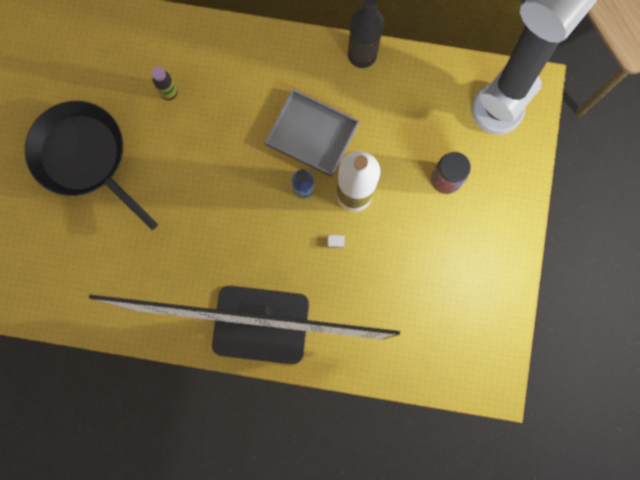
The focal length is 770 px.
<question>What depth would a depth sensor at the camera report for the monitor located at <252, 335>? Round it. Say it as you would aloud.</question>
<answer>one hundred eighty-two centimetres</answer>
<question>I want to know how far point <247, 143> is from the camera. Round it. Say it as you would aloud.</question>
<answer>one hundred ninety-one centimetres</answer>
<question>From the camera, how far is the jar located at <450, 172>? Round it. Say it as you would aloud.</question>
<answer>one hundred seventy-seven centimetres</answer>
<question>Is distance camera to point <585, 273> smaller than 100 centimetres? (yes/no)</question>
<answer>no</answer>
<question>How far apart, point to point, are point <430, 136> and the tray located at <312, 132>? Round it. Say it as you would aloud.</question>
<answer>twenty-nine centimetres</answer>
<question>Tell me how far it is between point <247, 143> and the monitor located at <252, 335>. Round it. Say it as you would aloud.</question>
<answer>forty-eight centimetres</answer>
